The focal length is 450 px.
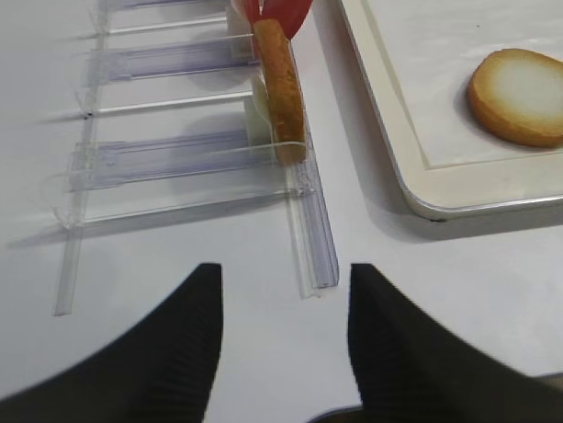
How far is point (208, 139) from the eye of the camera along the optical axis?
36.5cm

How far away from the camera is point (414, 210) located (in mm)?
316

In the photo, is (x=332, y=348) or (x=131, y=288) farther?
(x=131, y=288)

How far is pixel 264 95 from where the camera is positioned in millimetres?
286

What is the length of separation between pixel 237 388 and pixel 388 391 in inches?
7.80

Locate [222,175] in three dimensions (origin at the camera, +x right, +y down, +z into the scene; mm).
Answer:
(-45, -28, 345)

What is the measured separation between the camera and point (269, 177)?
34.3cm

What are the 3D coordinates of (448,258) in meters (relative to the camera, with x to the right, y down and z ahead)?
(0.112, 0.031, 0.303)

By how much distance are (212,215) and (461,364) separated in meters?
0.268

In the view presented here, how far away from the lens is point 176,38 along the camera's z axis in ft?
1.418

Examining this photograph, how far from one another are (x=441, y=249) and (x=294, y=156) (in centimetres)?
11.8

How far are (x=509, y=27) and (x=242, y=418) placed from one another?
407 mm

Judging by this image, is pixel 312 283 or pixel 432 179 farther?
pixel 432 179

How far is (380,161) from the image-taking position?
0.347m

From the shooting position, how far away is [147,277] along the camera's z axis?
11.99 inches

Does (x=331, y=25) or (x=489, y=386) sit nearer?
(x=489, y=386)

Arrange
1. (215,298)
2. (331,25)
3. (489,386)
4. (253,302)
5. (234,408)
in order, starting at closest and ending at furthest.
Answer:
(489,386) → (215,298) → (234,408) → (253,302) → (331,25)

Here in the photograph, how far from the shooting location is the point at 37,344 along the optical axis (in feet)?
0.931

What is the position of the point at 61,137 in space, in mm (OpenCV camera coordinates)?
(-181, -61, 371)

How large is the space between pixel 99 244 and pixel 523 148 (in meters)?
0.323

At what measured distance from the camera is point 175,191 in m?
0.339

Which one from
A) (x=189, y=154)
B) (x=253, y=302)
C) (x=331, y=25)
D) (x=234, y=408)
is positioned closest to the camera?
(x=234, y=408)

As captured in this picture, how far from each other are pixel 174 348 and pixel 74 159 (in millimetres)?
323
